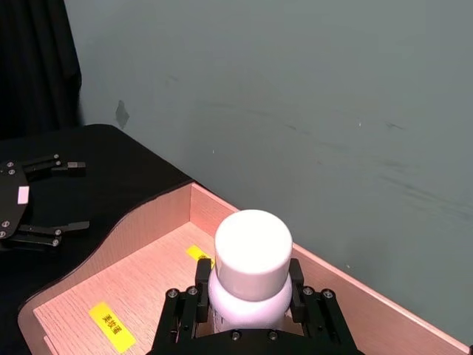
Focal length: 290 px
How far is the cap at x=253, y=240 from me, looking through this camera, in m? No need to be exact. Roughly 0.12 metres.
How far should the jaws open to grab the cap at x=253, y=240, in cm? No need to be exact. Roughly 3 centimetres.
